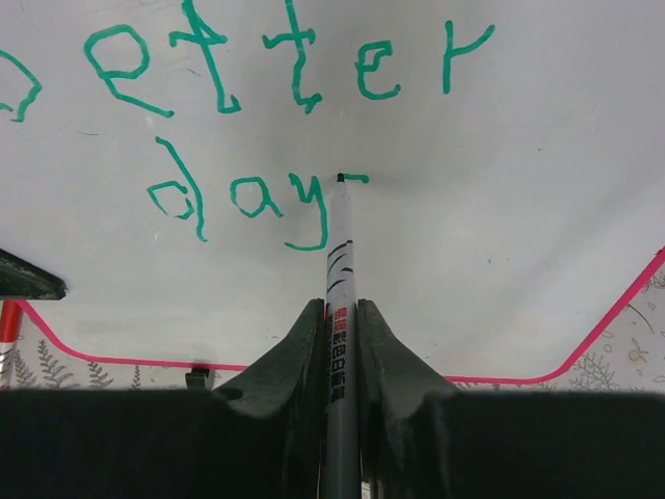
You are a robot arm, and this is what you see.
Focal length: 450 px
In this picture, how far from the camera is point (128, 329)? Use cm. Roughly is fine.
29 cm
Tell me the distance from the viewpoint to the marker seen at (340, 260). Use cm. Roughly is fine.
15 cm
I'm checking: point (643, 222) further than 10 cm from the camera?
yes
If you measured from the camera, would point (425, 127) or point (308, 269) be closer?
point (425, 127)
